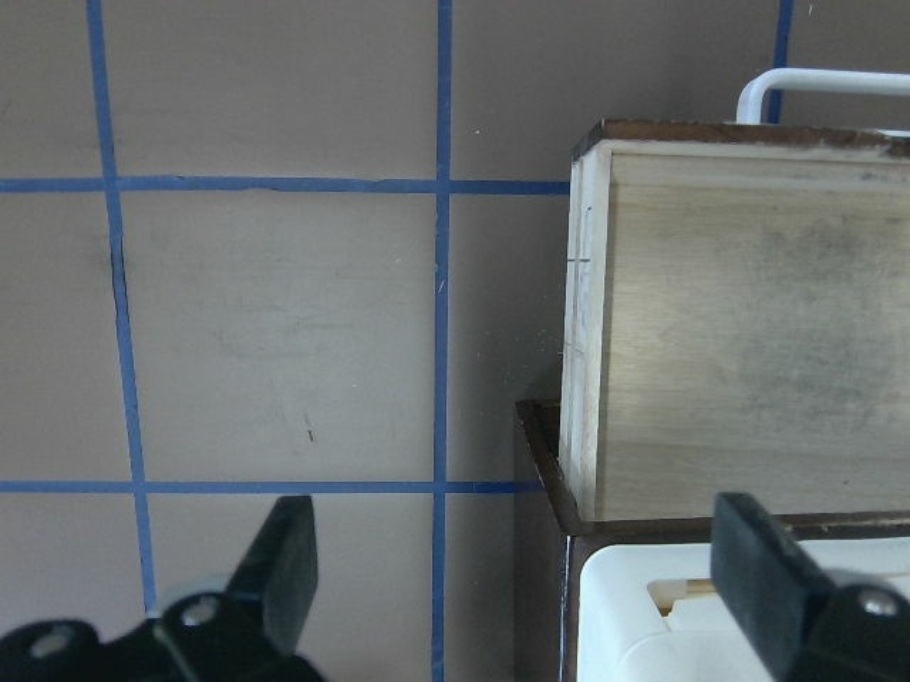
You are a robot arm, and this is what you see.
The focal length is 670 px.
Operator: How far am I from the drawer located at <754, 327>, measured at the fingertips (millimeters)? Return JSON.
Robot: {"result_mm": 283}
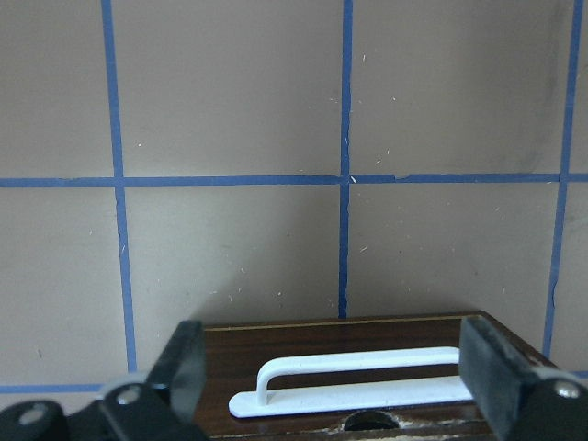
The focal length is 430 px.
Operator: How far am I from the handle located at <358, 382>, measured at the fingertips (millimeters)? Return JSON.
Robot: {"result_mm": 235}
